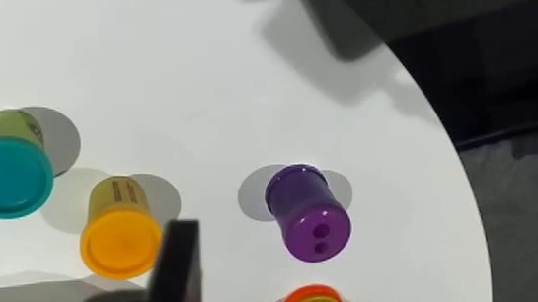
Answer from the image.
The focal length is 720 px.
the purple pot_width (m) ... 0.04
the purple pot tip-to-tip length (m) ... 0.07
